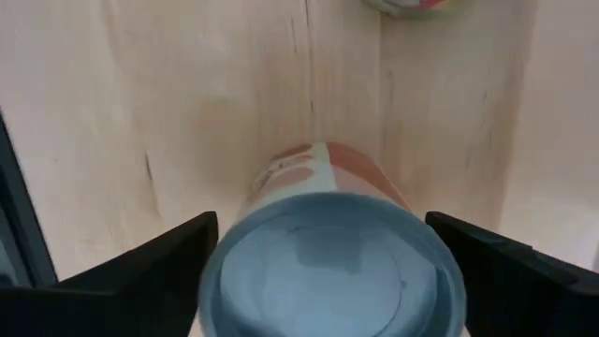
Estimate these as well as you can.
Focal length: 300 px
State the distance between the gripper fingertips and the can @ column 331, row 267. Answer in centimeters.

~3.9 cm

